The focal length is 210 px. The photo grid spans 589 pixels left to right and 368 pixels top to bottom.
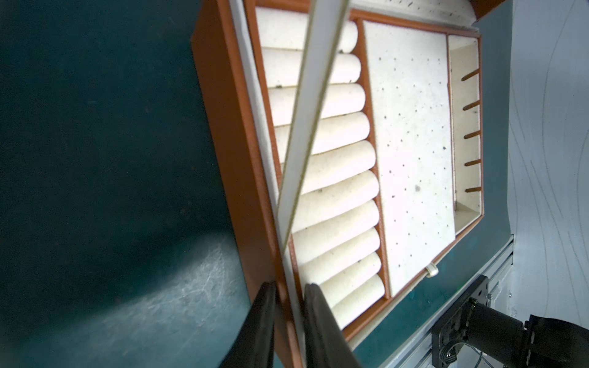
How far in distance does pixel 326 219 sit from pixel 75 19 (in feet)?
0.471

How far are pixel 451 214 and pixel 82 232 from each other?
250 mm

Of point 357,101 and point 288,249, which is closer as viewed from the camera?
point 288,249

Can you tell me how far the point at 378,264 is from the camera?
12.9 centimetres

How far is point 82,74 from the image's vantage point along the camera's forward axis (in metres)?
0.092

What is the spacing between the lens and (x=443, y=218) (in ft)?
0.558

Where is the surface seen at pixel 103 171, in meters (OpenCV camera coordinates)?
(-0.090, -0.003, 0.098)

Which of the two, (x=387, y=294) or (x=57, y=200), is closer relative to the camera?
(x=57, y=200)

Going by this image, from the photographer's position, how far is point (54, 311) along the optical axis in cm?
9.2

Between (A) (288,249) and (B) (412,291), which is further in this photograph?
(B) (412,291)

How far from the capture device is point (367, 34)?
11.6cm

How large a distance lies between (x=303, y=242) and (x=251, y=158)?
0.048 metres

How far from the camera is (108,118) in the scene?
98 mm

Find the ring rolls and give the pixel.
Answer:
(334, 159)

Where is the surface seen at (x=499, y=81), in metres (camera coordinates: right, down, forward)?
(0.410, -0.180, 0.405)

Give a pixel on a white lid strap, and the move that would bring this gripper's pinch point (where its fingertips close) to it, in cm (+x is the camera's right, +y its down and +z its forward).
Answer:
[306,112], offset (0.4, -6.9, -3.5)

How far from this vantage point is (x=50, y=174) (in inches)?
3.50

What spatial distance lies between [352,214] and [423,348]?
302 mm

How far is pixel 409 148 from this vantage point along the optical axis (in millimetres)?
142
